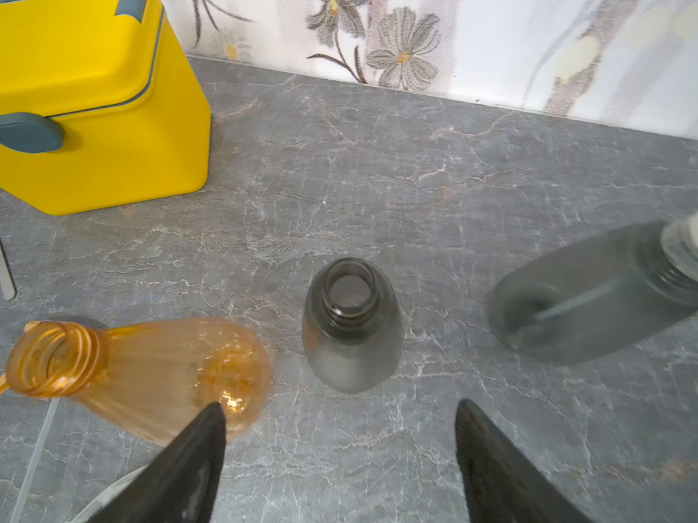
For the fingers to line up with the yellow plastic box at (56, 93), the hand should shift 22.8 centimetres to the left.
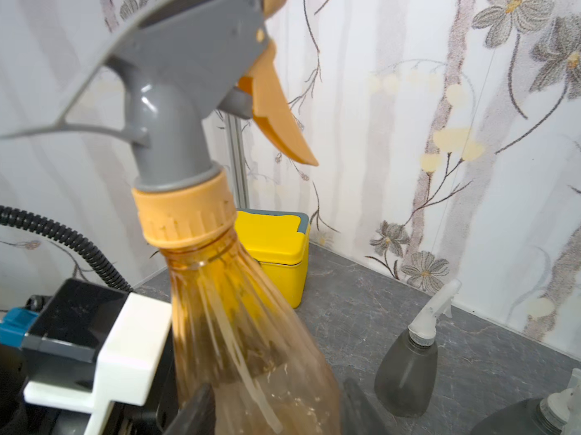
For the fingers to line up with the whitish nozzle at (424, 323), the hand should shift 19.9 centimetres to the right.
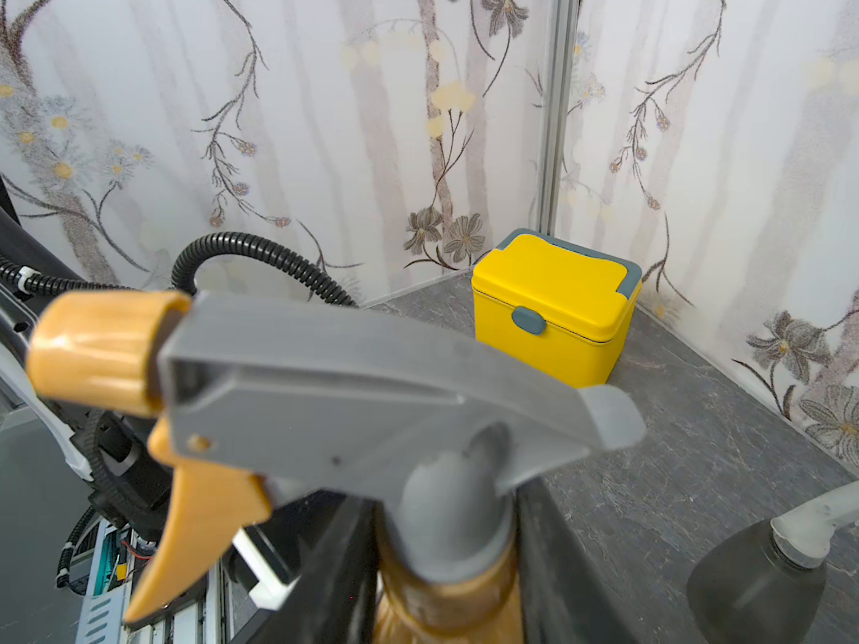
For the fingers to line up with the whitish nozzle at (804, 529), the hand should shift 26.3 centimetres to the right.
